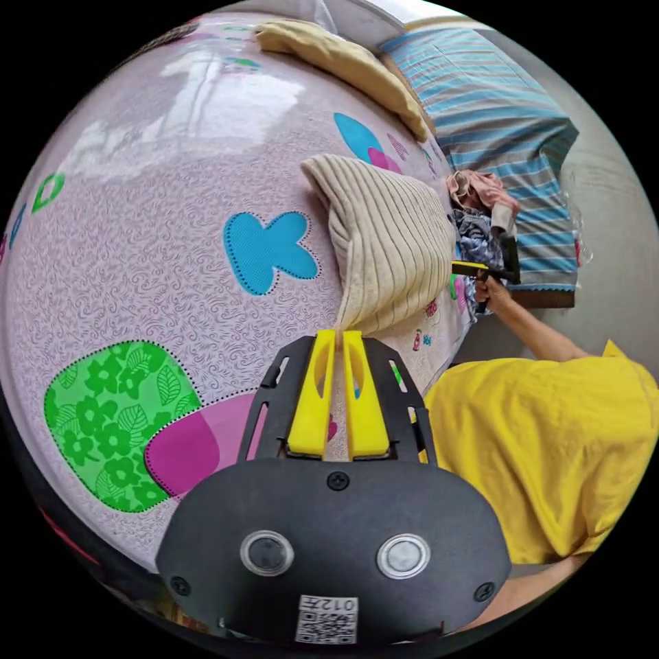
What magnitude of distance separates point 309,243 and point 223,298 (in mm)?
117

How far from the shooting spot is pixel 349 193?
188 millimetres

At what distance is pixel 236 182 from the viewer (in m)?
0.15

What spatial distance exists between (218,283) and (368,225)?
0.570ft

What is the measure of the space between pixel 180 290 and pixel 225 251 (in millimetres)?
53

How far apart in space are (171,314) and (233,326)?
0.06 m

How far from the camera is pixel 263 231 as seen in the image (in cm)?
17.2

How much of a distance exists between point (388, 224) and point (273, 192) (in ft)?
0.48

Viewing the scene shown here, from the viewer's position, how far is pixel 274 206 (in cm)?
17.7

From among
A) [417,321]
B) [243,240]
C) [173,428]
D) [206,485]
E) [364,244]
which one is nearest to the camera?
[206,485]

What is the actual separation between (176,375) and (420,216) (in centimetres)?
39.3

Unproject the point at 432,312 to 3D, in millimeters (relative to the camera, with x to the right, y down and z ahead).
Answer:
(247, -53, 432)

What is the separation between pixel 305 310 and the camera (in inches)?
8.13

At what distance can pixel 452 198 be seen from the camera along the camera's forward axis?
2.276 ft

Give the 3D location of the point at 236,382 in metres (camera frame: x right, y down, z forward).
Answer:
(-0.083, 0.042, 0.156)

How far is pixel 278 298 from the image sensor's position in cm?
18.6

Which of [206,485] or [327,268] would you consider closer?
[206,485]

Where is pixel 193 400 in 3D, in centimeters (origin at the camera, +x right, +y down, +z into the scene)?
(-11.4, 5.5, 13.2)

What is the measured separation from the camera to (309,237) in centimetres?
20.8

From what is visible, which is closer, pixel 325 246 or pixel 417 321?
pixel 325 246

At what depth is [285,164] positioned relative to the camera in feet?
0.59

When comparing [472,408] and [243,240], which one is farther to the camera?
[472,408]

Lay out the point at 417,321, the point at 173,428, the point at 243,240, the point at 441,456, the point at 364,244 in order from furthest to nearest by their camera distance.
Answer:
the point at 417,321, the point at 441,456, the point at 364,244, the point at 243,240, the point at 173,428
